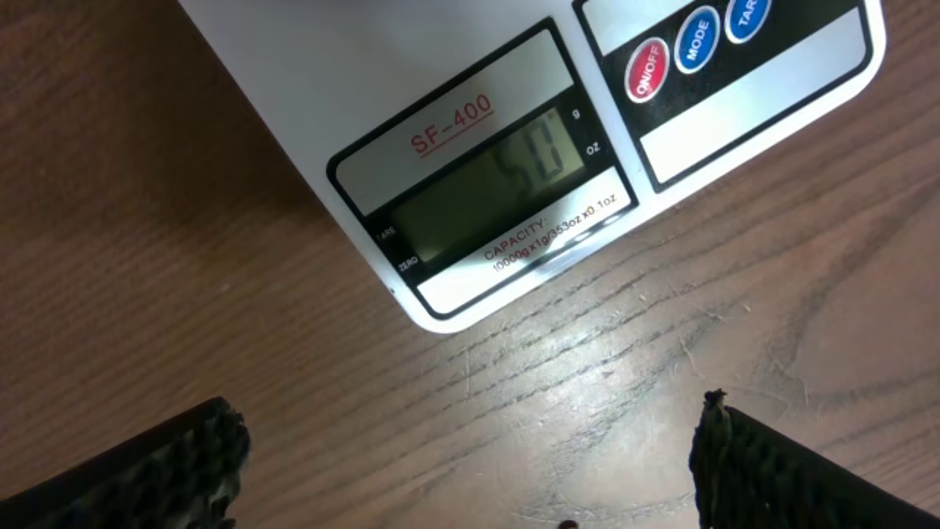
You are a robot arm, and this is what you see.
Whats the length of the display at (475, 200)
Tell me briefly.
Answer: That's around 52 millimetres.
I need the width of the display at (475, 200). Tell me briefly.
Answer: Looks like 20 millimetres.
